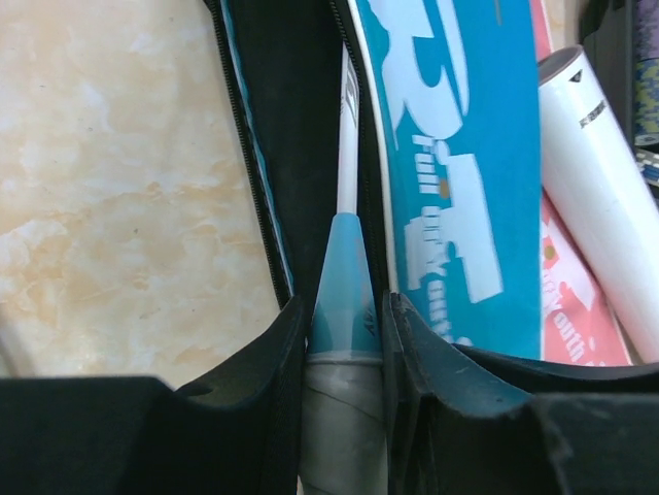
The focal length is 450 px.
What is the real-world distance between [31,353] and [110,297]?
1.67 inches

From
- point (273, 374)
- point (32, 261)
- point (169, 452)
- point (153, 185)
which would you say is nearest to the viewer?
point (169, 452)

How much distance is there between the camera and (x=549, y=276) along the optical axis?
342 millimetres

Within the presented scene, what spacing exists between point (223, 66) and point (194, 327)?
0.497 feet

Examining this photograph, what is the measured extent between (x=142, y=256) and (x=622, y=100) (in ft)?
1.304

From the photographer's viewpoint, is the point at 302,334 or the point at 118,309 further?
the point at 118,309

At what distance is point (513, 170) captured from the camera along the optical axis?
26.4 centimetres

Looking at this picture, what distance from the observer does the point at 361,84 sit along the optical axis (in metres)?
0.176

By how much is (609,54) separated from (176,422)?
47.7 cm

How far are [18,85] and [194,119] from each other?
0.084 metres

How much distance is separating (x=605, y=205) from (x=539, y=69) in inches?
4.36

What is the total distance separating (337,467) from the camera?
11.7 cm

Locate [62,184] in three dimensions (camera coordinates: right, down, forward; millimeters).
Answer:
(-135, -32, 230)

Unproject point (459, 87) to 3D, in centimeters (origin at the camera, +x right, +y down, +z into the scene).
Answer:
(7.3, -9.0, 24.5)

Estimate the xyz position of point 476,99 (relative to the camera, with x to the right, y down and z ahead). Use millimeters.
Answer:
(84, -85, 251)

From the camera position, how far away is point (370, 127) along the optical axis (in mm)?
173

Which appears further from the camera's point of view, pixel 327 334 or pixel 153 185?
pixel 153 185

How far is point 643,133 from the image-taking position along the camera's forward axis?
0.368m

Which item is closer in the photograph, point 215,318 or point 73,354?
point 73,354

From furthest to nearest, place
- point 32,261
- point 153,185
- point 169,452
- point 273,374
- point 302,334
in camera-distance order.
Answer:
1. point 153,185
2. point 32,261
3. point 302,334
4. point 273,374
5. point 169,452

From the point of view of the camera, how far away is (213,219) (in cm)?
26.2

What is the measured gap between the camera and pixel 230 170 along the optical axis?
0.878ft

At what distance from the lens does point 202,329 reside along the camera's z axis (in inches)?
10.00
